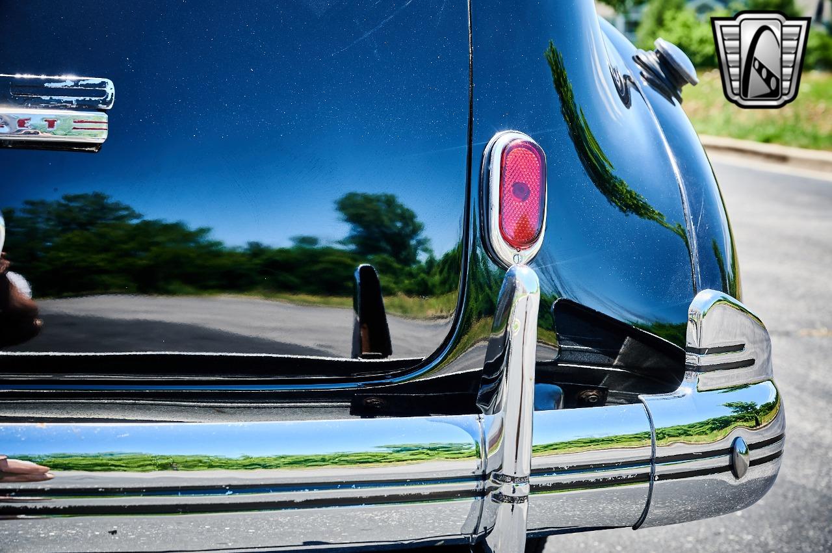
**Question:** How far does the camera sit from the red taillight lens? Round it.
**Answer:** 130cm.

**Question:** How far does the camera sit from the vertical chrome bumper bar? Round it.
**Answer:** 123cm.

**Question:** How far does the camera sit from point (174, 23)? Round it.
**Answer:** 126cm.

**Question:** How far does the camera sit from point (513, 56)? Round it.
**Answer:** 135cm.

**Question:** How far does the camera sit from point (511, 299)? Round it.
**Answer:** 124cm.

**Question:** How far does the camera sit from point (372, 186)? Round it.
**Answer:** 129cm.

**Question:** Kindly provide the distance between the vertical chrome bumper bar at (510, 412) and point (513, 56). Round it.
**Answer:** 38cm.

